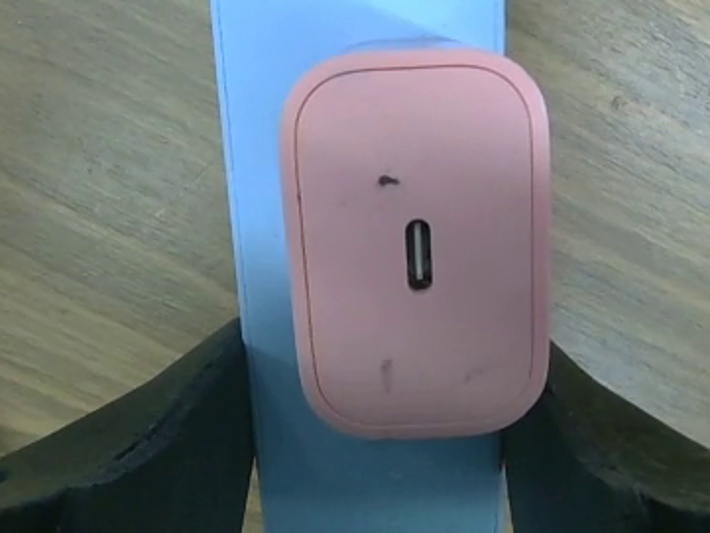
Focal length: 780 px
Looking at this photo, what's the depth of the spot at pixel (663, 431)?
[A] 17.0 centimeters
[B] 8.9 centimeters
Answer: [B]
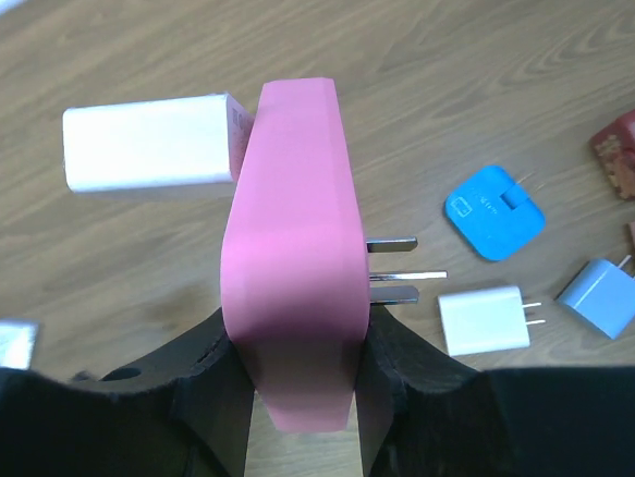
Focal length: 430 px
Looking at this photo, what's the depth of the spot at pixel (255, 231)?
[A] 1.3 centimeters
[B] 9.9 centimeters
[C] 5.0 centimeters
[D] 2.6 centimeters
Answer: [B]
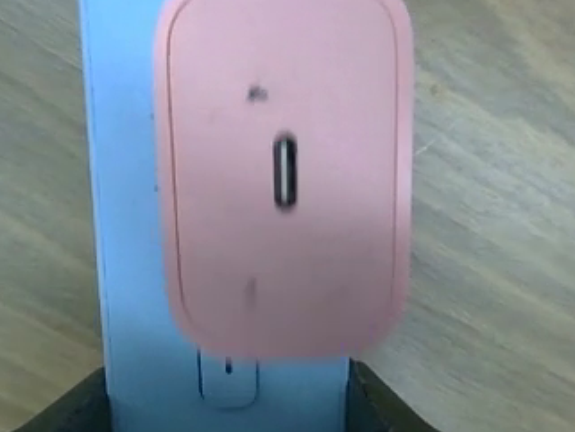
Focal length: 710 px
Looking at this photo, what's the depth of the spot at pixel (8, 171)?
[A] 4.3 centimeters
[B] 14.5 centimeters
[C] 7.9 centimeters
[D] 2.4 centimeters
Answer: [B]
